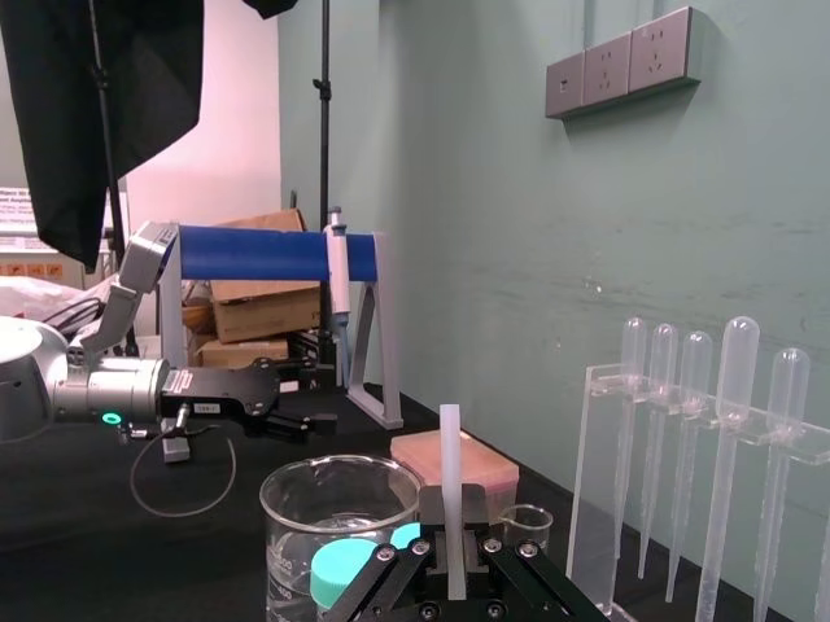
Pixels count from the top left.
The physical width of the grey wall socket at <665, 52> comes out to 9 centimeters.
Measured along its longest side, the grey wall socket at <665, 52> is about 25 centimeters.
